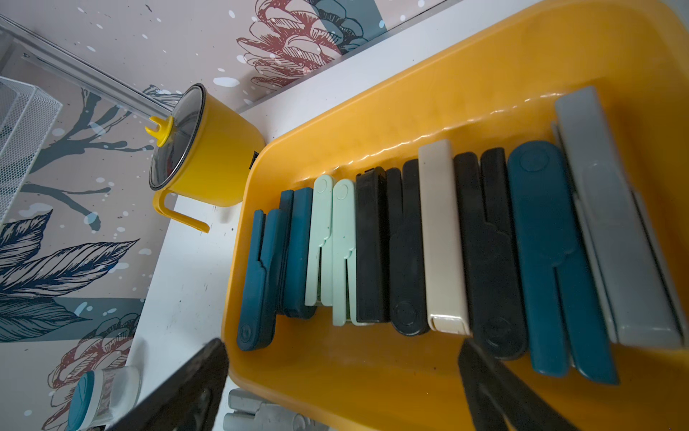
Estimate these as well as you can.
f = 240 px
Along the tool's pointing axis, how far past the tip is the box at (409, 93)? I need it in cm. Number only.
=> 17.1
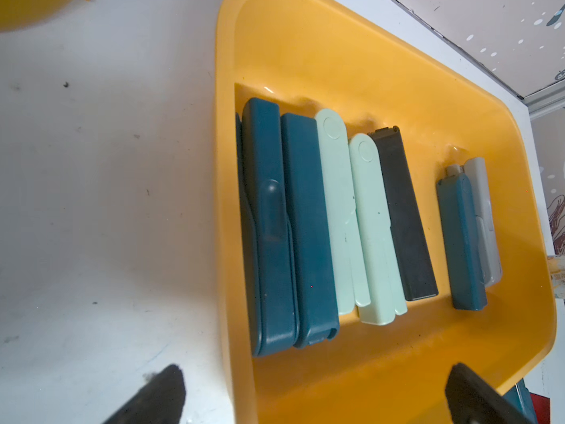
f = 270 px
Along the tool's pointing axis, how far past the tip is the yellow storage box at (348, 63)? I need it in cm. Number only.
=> 16.5
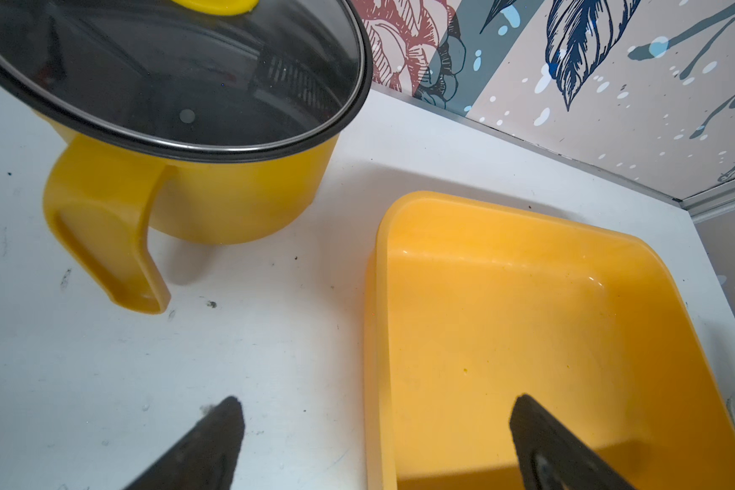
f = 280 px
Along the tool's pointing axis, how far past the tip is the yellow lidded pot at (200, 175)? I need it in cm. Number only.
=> 6.1
